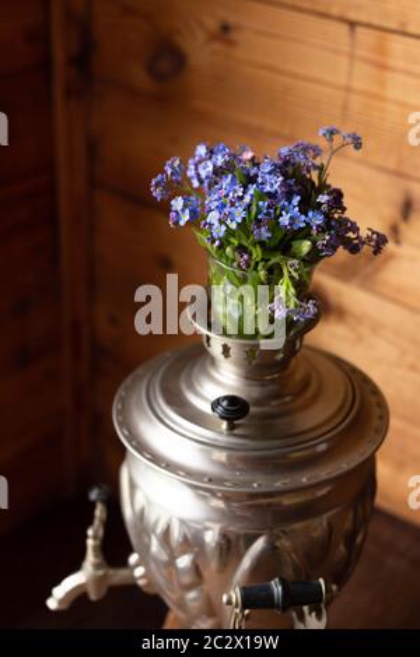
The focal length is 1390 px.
1. Camera-to-samovar lid range (cm)? Tell me briefly.
115 centimeters from the camera.
2. Estimate depth: the bouquet of blue flowers. Give it in cm. Tell me briefly.
Somewhere near 106 centimeters.
3. what depth is the samovar spigot at (95, 562) at
Give it in cm. Answer in a sentence.
The depth is 128 centimeters.
4. At what distance from the camera does the point at (233, 207) appear (cm)? Tell me briefly.
Approximately 106 centimeters.
5. Estimate the camera's range to the metal samovar at (247, 480). Give it in cm. Tell me briefly.
111 centimeters or so.
6. Let me know the depth of the point at (385, 280). Give it in cm. Tell me briefly.
135 centimeters, roughly.
